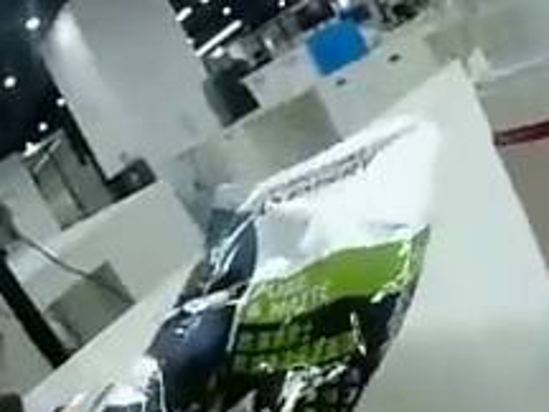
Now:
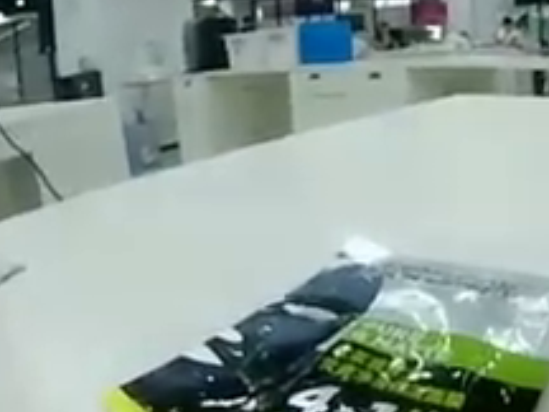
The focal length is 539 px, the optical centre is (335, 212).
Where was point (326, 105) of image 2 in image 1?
[362, 104]
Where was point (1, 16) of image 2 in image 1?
[31, 146]
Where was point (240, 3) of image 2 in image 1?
[246, 42]
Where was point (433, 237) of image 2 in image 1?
[466, 216]
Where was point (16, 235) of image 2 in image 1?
[101, 354]
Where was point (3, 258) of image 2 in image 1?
[94, 380]
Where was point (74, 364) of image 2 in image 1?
out of view
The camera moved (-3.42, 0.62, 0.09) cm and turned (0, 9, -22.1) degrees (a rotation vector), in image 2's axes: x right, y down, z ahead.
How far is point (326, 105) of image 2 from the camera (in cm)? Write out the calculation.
In image 1: (362, 104)
Lens distortion: small
With the camera's turn undone = (362, 104) rotated by (0, -9, 22.1) degrees = (318, 106)
Disparity in x = 318 - 326 = -8 px, too small to triangulate
Estimated depth ≈ 285.8 cm
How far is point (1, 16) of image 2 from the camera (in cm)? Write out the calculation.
In image 1: (31, 146)
Lens distortion: too large to triangulate
Estimated depth ≈ 473.4 cm
